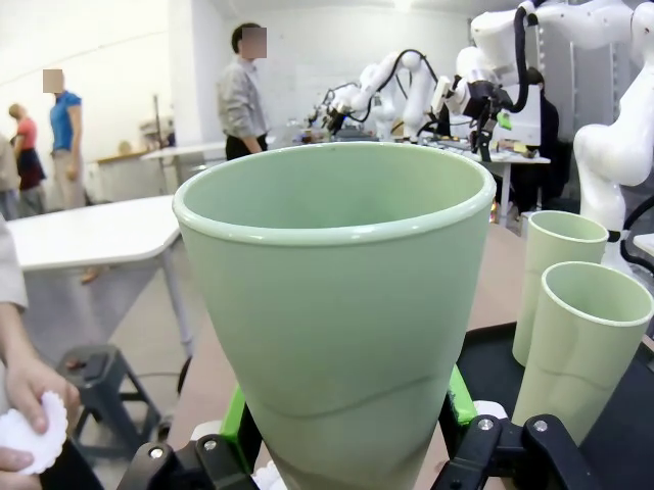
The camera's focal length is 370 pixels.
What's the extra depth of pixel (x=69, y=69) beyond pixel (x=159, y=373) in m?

2.17 m

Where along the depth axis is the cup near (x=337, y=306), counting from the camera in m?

0.07 m

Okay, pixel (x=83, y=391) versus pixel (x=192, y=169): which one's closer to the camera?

pixel (x=83, y=391)

